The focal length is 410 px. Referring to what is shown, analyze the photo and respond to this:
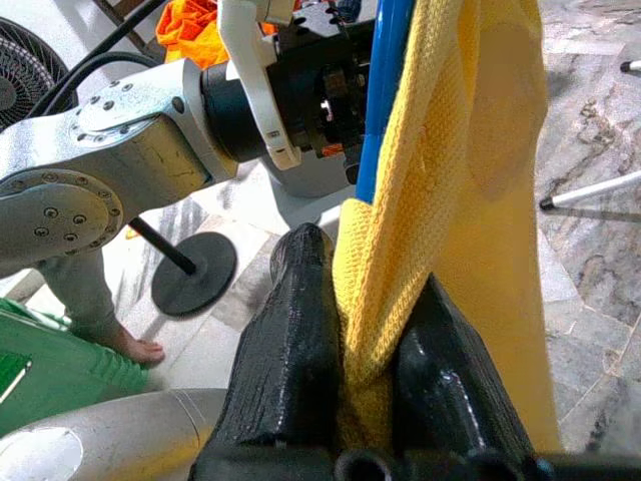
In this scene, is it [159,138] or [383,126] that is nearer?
[383,126]

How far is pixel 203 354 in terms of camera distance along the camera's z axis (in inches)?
41.40

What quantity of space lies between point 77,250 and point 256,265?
3.111 feet

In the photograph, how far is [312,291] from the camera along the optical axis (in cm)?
6.4

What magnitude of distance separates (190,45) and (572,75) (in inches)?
41.13

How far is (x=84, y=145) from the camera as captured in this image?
17.7cm

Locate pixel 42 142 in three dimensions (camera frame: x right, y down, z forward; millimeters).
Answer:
(-130, -44, 189)

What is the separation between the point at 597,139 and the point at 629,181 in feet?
0.698

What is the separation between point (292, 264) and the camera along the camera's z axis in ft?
0.234

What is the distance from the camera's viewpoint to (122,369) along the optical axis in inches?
40.02

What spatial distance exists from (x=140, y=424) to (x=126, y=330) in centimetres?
86.8

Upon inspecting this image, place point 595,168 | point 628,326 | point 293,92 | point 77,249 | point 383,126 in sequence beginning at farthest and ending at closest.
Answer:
point 595,168 > point 628,326 > point 77,249 > point 293,92 > point 383,126

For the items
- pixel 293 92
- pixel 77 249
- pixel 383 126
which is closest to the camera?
pixel 383 126

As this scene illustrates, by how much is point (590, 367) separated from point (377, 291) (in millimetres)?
889

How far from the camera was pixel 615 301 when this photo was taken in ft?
2.632

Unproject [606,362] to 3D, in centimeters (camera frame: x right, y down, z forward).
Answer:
(53.5, 23.6, 75.4)

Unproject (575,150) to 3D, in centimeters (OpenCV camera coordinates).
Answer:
(63.4, -21.2, 100.1)

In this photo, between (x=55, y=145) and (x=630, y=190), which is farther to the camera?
(x=630, y=190)

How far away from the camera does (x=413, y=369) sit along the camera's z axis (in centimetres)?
5.7

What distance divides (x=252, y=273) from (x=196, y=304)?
0.585 feet

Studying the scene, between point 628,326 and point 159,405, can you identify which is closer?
point 159,405

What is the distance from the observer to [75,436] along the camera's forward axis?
0.284 metres

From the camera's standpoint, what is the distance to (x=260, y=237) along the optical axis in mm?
1213
